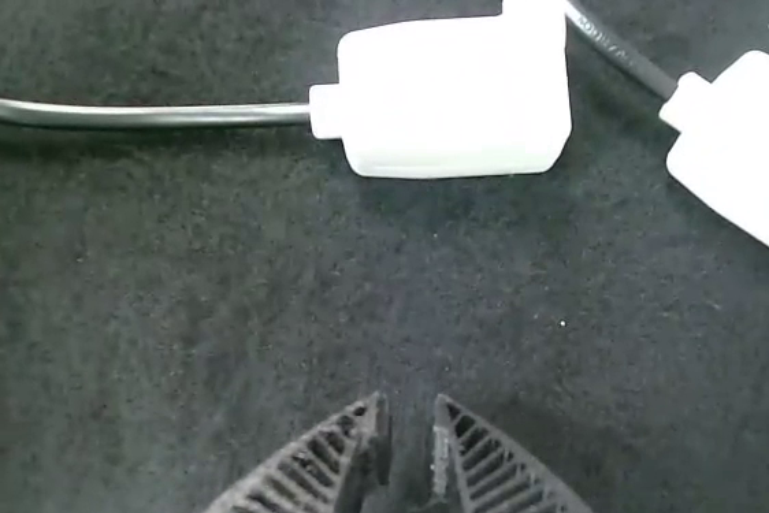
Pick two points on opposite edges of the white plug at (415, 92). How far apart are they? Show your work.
Actual span ≈ 5.7 cm
Edge pixels: (309, 98), (567, 84)
Span in the image = √((567 − 309)² + (98 − 84)²) = 258 px
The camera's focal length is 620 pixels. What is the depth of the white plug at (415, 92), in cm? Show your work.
Depth = focal length × actual span ÷ span in the image = 620 × 5.7 ÷ 258 = 13.7 cm
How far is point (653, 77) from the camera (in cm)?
14.6
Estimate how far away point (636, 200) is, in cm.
14.5
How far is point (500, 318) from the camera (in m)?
0.142
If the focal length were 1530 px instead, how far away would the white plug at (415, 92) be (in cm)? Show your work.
Depth = focal length × actual span ÷ span in the image = 1530 × 5.7 ÷ 258 = 33.8 cm
